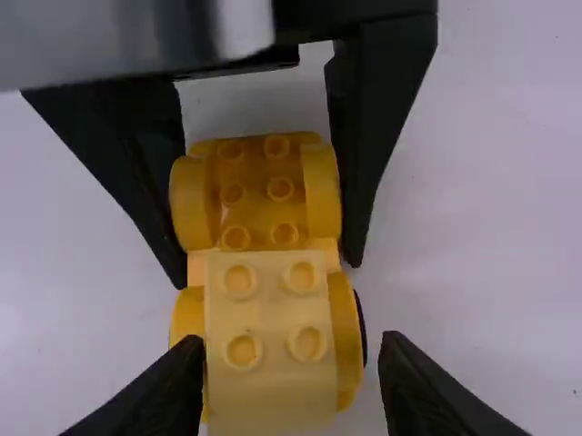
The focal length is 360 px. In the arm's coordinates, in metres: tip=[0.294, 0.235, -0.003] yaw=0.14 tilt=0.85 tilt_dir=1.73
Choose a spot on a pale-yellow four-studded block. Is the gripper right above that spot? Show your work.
Pale-yellow four-studded block: pixel (268, 391)
Going straight down, the gripper lands at: (294, 352)
Error right in the image ≈ -0.006 m
Error up in the image ≈ -0.009 m
Image right, in the arm's axes = (cos(yaw), sin(yaw)) = (cos(0.14), sin(0.14)) = (0.990, 0.140)
Image up, in the arm's axes = (-sin(yaw), cos(yaw)) = (-0.140, 0.990)
Move = error right × image right + error up × image up = -0.006 × (0.990, 0.140) + (-0.009) × (-0.140, 0.990) = (-0.005, -0.010) m
Target = tip + move = (0.294, 0.235) + (-0.005, -0.010) = (0.289, 0.225) m
Distance to move = √((-0.005)² + (-0.010)²) = 0.011 m
Lined up (within 0.02 m)? 0.011 < 0.02, so yes
